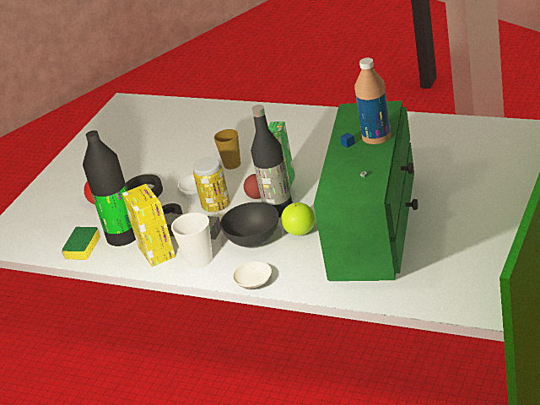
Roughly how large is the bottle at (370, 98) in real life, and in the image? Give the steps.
Physical size ≈ 20.9 cm
Opposite edges: (365, 58), (377, 143)
Size in the image = sqrt((377 - 365)^2 + (143 - 58)^2) = 86 px
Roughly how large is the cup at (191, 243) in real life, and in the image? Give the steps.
Physical size ≈ 13.1 cm
Opposite edges: (189, 213), (194, 267)
Size in the image = sqrt((194 - 189)^2 + (267 - 213)^2) = 54 px
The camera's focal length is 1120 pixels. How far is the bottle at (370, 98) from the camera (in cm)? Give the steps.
Distance = focal length * physical size / size in the image = 1120 * 20.9 / 86 = 272.2 cm
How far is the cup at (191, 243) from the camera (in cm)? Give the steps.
Distance = focal length * physical size / size in the image = 1120 * 13.1 / 54 = 271.7 cm
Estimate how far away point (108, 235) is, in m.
2.84
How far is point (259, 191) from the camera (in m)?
2.82
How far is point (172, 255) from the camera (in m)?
2.76
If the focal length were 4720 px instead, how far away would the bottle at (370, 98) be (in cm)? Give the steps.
Distance = focal length * physical size / size in the image = 4720 * 20.9 / 86 = 1147.1 cm
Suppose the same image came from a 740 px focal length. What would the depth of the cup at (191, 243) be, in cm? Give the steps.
Distance = focal length * physical size / size in the image = 740 * 13.1 / 54 = 179.5 cm
